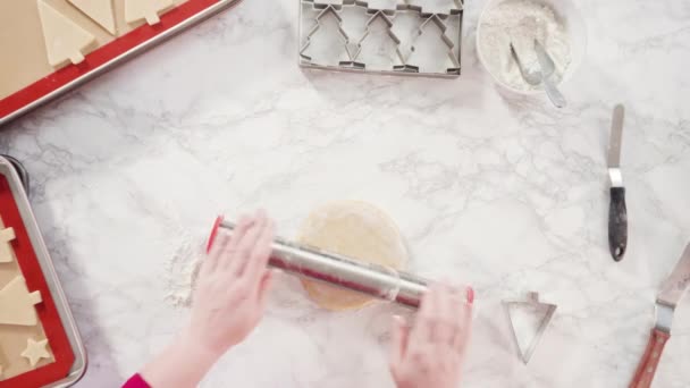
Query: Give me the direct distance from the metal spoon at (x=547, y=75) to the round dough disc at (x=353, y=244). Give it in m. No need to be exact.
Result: 0.39
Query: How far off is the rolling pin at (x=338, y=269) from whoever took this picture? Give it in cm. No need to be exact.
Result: 118
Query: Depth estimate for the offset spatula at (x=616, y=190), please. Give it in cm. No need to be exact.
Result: 127
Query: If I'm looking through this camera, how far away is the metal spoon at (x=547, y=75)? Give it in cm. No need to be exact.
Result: 124
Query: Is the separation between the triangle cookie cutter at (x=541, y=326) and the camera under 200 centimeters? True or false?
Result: True.
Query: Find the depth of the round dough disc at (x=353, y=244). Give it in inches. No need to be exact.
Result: 49
